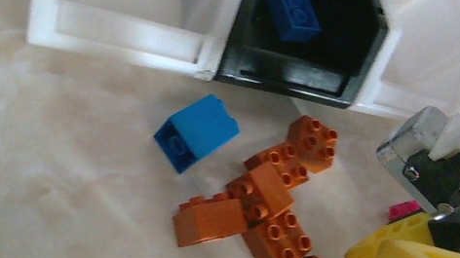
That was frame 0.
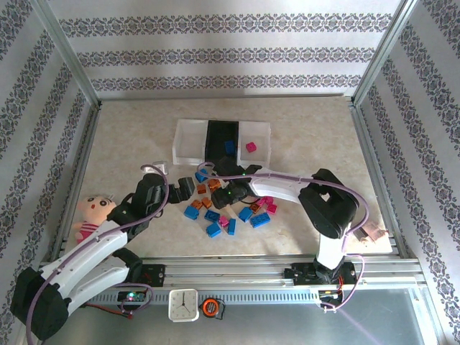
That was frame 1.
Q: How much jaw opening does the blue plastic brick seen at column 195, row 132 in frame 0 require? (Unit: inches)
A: 1.3 in
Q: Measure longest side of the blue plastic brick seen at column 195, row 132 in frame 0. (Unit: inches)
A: 1.9 in
